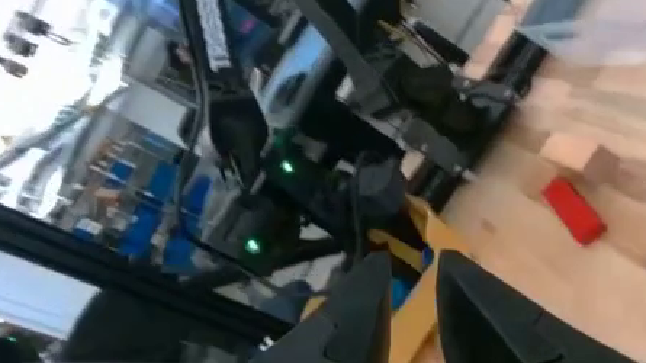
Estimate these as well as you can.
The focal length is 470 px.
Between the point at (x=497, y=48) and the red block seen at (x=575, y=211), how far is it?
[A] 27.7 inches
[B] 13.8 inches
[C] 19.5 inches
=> B
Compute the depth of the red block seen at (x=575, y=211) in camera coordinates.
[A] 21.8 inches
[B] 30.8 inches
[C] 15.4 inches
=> C
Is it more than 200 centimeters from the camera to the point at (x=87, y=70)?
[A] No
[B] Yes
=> B
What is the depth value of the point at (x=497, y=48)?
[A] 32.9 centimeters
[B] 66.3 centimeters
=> B
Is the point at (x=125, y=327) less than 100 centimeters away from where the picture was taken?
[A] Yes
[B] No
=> B
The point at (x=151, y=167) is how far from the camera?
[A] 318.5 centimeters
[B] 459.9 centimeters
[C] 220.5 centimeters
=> B
